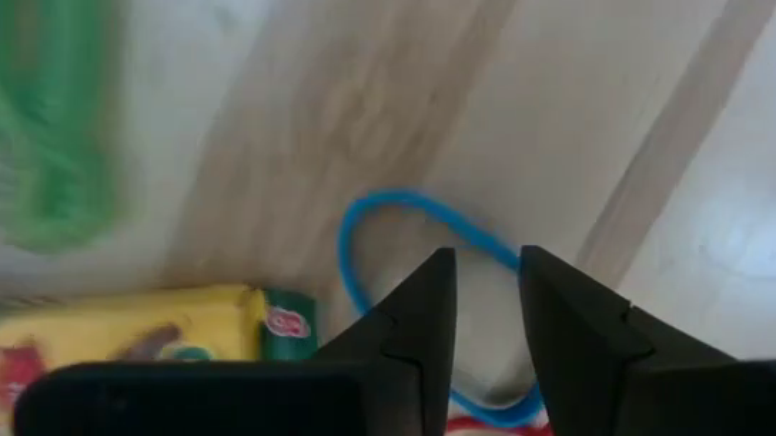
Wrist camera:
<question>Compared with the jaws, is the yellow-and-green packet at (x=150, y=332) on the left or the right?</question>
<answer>left</answer>
